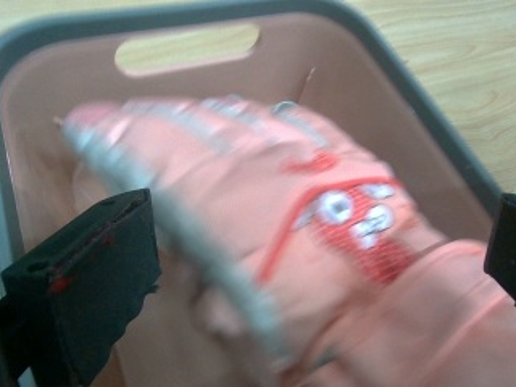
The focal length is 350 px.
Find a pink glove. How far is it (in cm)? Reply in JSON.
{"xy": [368, 303], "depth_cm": 10.9}
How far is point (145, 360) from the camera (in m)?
0.177
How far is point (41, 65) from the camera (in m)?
0.163
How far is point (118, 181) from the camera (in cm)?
12.5
